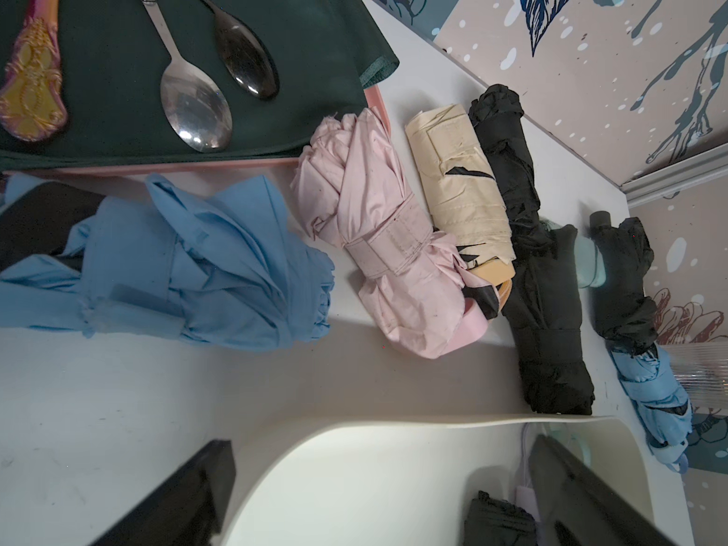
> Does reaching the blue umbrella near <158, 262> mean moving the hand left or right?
left
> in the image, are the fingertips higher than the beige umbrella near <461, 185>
no
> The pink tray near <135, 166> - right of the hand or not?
no
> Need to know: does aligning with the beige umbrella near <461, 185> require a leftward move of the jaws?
no
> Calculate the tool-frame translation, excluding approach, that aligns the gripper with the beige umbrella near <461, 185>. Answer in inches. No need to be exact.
right 3 in / up 1 in
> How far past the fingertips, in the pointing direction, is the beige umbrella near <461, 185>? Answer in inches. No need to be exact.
9 in
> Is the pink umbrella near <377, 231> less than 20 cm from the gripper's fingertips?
yes
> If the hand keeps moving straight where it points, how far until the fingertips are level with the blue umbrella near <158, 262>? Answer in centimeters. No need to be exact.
6 cm
